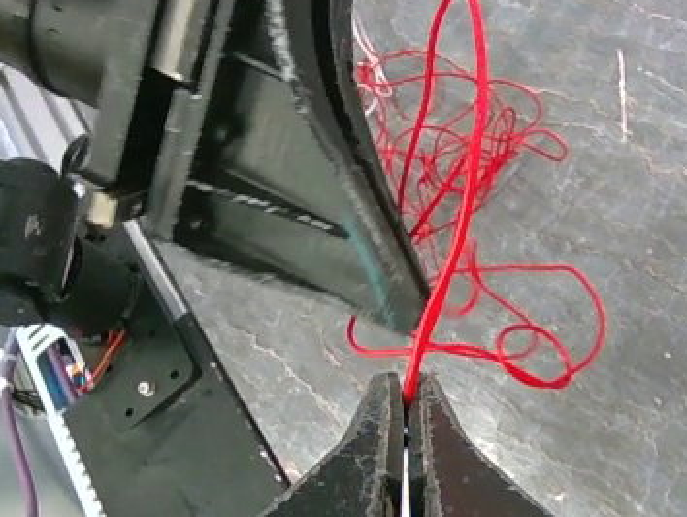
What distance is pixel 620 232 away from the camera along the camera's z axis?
433mm

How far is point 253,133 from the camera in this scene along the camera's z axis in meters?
0.221

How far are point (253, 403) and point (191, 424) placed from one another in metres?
0.045

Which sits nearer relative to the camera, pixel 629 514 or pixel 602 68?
pixel 629 514

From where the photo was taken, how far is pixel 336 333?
0.485m

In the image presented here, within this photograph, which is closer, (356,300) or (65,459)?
(356,300)

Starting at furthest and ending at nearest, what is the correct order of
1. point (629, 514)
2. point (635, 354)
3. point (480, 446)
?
1. point (635, 354)
2. point (629, 514)
3. point (480, 446)

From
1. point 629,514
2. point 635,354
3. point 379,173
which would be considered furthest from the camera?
point 635,354

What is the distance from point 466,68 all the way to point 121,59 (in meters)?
0.355

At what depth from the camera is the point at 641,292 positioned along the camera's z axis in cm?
41.3

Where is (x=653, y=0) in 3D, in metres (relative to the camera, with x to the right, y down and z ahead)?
(0.202, -0.168, 0.485)

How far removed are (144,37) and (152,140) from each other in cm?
3.3

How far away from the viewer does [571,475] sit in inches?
15.36

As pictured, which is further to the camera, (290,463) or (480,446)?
(290,463)

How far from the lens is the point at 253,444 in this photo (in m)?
0.478

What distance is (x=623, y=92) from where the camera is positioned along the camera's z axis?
468 millimetres

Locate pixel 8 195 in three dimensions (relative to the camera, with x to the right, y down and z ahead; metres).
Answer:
(-0.190, -0.035, 0.454)

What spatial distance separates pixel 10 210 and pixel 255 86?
0.289 meters

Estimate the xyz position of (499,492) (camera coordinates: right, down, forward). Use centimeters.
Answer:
(1.8, 2.7, 8.6)

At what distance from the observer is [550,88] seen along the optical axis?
0.492 metres

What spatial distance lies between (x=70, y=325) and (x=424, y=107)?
27.7cm

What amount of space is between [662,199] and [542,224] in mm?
71

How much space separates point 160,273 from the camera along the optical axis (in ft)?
1.860
